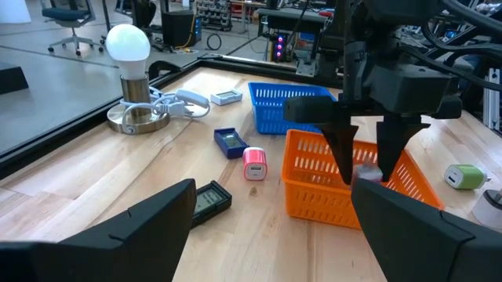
[INFO] approach-axis distance from the gripper tips to the orange tray located at (318, 192): 11.4 cm
[INFO] forward TCP travel left to the blue tray located at (271, 94): 40.7 cm
[INFO] the orange tray located at (318, 192) left-right relation to gripper: right
